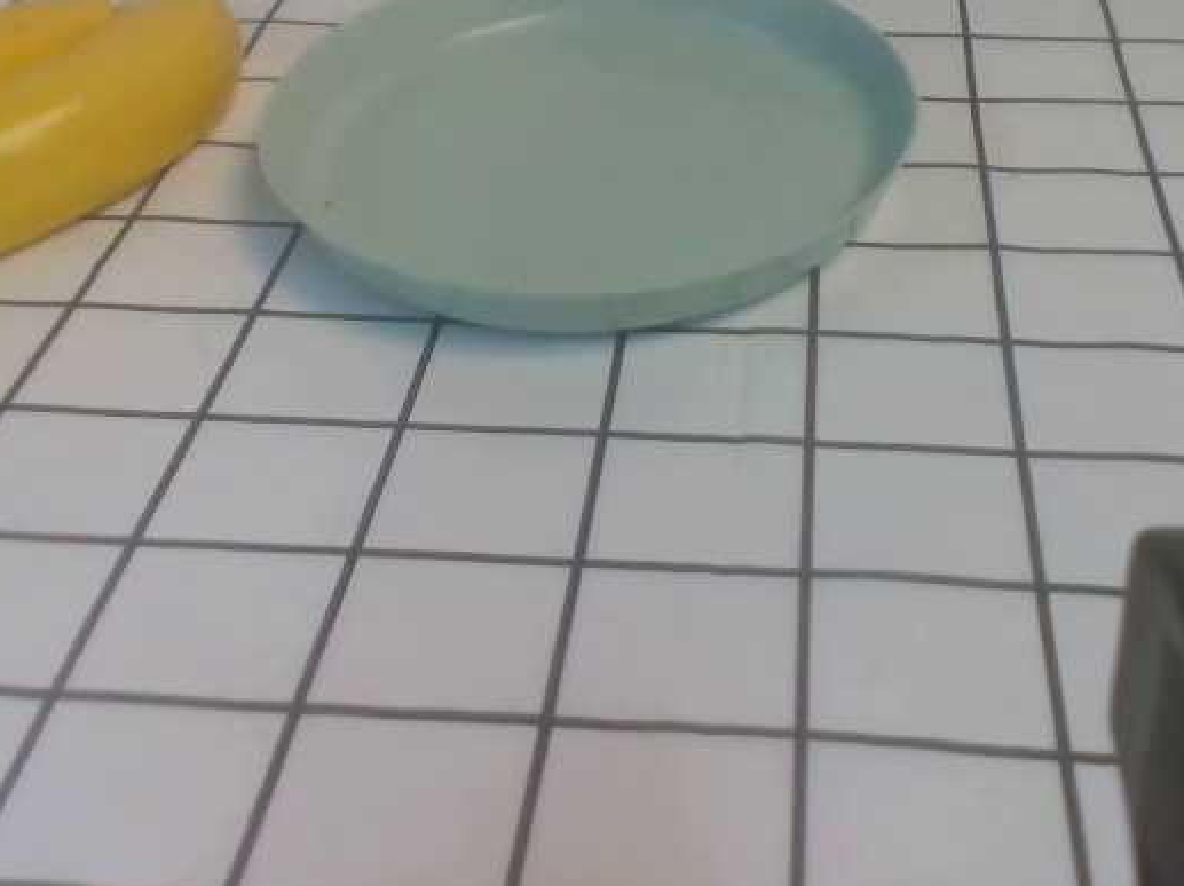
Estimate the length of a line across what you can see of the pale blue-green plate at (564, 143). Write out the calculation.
True size ~ 18.7 cm
Edges: (259, 145), (905, 145)
Size in the image = 905 - 259 = 646 px
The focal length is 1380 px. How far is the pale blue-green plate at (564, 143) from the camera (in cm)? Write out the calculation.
Depth = focal length * true size / size in the image = 1380 * 18.7 / 646 = 39.9 cm
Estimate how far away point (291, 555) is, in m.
0.307
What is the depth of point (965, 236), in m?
0.394
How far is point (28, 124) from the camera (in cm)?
37.3
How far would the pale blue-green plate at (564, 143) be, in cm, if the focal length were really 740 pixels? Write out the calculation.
Depth = focal length * true size / size in the image = 740 * 18.7 / 646 = 21.4 cm
